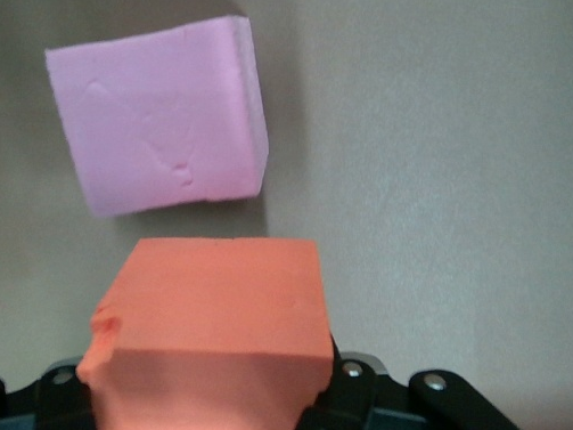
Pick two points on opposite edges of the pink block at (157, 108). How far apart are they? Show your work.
Actual size ~ 5.8 cm
Opposite edges: (146, 34), (173, 203)
Size in pixels = sqrt((173 - 146)**2 + (203 - 34)**2) = 171 px
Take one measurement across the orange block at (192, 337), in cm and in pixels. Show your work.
Actual size ~ 6.1 cm
Opposite edges: (93, 337), (329, 337)
Size in pixels = 329 - 93 = 236 px
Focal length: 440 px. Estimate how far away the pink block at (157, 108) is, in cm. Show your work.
Distance = focal length * actual size / size in pixels = 440 * 5.8 / 171 = 14.9 cm
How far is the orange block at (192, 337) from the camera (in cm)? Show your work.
Distance = focal length * actual size / size in pixels = 440 * 6.1 / 236 = 11.4 cm
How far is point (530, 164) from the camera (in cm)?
20.3
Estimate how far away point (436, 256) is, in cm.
22.0
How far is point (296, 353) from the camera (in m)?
0.103
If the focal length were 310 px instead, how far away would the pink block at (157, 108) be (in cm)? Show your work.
Distance = focal length * actual size / size in pixels = 310 * 5.8 / 171 = 10.5 cm
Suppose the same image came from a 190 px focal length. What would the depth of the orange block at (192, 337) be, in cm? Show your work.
Distance = focal length * actual size / size in pixels = 190 * 6.1 / 236 = 4.9 cm
